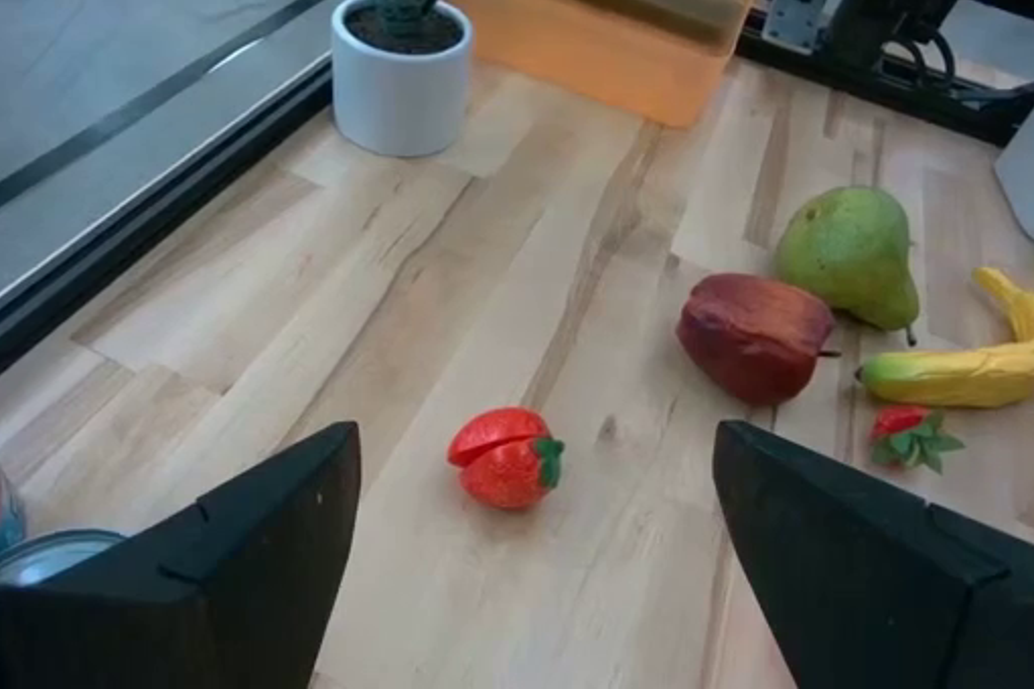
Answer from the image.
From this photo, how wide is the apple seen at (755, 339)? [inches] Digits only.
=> 2.9
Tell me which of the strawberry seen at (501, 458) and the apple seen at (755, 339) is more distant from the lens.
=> apple
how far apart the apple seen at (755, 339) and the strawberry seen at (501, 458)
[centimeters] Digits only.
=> 14.9
